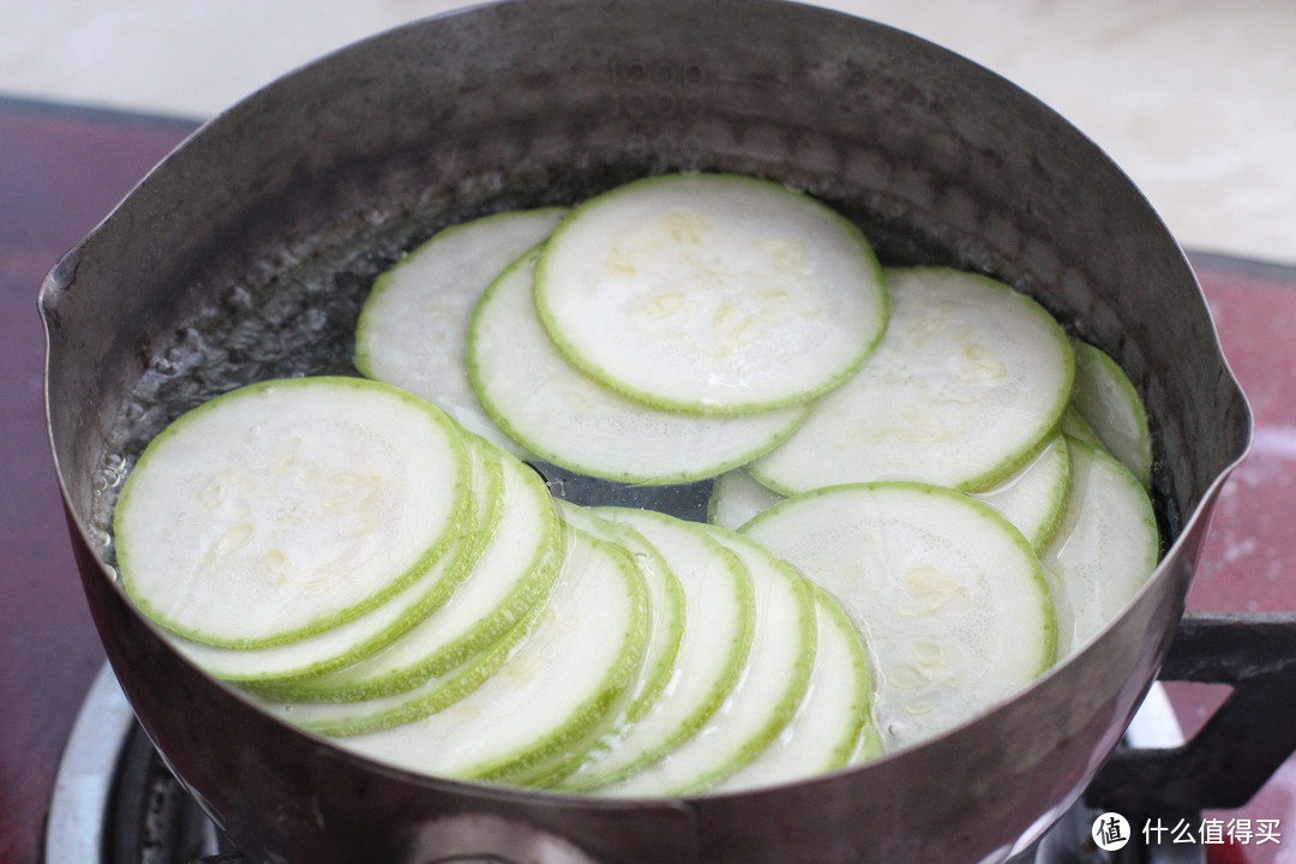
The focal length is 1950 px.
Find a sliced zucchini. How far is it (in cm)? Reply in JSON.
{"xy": [288, 509], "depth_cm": 32.3}
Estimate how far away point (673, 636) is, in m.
0.298
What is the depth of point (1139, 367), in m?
0.343
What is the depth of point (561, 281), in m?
0.367
